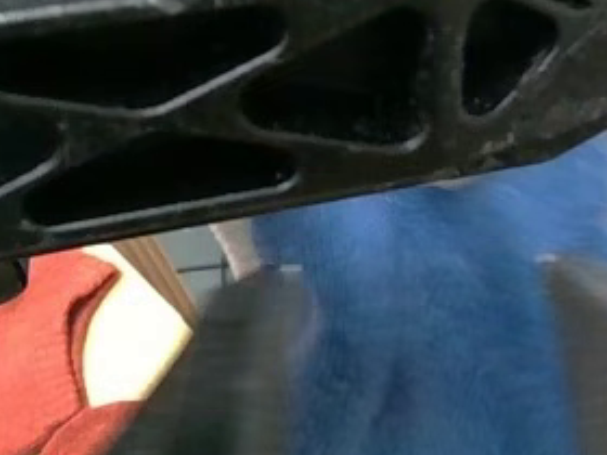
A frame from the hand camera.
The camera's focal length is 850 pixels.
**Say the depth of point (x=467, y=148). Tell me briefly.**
Looks like 71 millimetres.

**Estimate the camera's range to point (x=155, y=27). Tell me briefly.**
Depth: 62 millimetres.

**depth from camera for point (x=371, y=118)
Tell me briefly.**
70 millimetres, roughly.

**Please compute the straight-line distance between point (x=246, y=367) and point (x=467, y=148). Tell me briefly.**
About 27 millimetres apart.

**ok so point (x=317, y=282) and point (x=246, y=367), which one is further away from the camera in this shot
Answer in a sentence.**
Point (x=317, y=282) is further.

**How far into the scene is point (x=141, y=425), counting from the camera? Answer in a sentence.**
Point (x=141, y=425) sits about 69 millimetres away.

